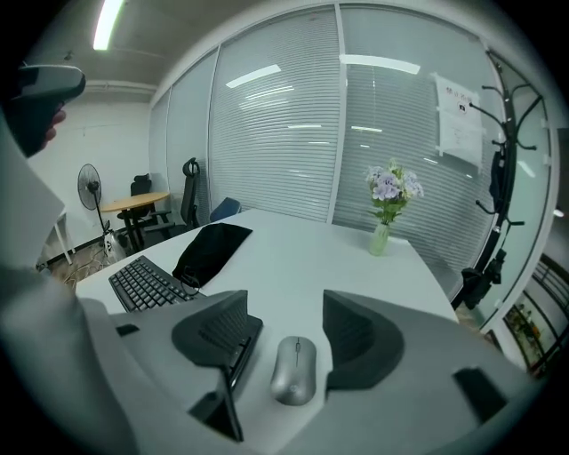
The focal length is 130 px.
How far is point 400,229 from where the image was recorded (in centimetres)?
58.9

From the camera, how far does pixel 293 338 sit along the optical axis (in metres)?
0.176

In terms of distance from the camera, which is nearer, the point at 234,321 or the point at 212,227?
the point at 234,321

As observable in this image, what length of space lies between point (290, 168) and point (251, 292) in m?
0.693

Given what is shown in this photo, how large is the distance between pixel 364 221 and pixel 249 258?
629mm

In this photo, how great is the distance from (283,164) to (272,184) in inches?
5.66

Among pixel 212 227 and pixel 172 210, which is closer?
pixel 212 227

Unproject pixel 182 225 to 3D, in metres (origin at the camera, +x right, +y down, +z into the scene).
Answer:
(-1.138, -0.004, 1.283)

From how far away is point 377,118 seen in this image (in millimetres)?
469

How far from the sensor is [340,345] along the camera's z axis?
0.270ft

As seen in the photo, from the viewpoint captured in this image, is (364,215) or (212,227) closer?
(212,227)

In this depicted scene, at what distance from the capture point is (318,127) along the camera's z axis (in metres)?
0.606

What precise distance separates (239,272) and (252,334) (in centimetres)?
18.6

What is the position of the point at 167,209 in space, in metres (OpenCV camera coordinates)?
(-1.914, -0.269, 1.767)

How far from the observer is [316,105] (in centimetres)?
56.4

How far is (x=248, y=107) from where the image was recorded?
2.353 feet

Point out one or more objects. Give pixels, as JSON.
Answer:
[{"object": "silver mouse", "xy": [293, 371]}]

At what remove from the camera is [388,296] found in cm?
26.5
